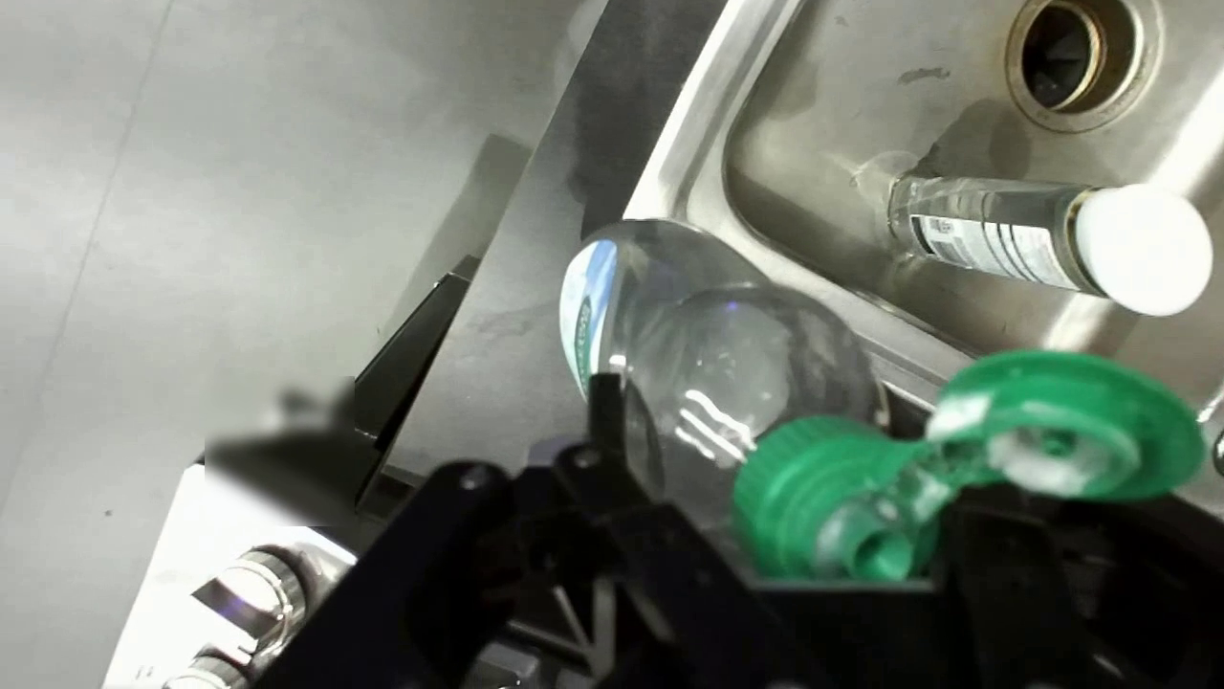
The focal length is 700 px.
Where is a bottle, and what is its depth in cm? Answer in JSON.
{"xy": [1106, 242], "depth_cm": 33.6}
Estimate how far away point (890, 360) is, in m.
0.422
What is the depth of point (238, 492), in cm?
36.6
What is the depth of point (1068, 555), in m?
0.113
